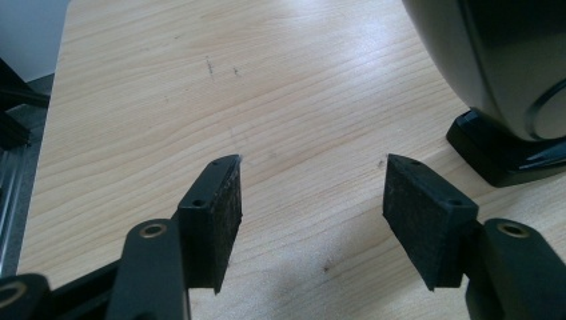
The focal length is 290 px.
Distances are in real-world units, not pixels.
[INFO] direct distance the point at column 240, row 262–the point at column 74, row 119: 20.3 cm
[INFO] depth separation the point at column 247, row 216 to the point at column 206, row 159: 3.0 cm
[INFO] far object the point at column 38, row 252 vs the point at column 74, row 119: the point at column 74, row 119
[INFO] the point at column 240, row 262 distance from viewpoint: 15.7 cm
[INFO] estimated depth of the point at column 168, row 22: 32.6 cm
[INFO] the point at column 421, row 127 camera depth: 19.3 cm
